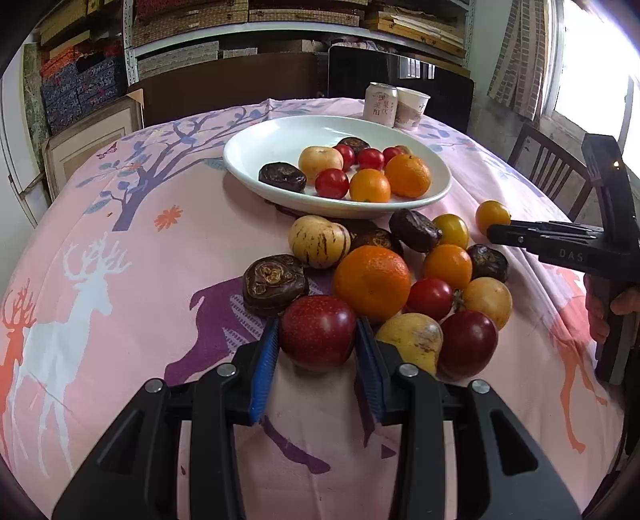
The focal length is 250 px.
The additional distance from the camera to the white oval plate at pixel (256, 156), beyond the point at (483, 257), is 10.1 cm.
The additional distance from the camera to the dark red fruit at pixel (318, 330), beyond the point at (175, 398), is 4.0 cm.
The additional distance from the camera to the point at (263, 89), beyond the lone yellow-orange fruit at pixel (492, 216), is 71.3 cm.
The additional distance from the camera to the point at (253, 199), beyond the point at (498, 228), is 5.1 cm.
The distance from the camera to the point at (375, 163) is 24.8 cm.
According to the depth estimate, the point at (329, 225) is 15.9 cm from the camera.
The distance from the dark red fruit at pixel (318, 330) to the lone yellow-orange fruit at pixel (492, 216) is 19.7 cm.
